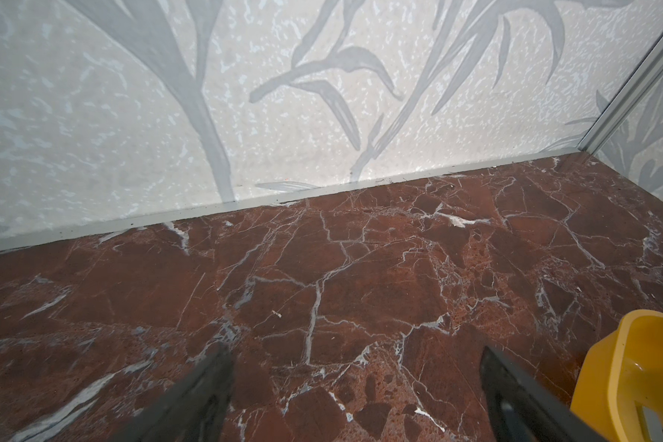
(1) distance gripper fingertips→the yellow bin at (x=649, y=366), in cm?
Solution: 36 cm.
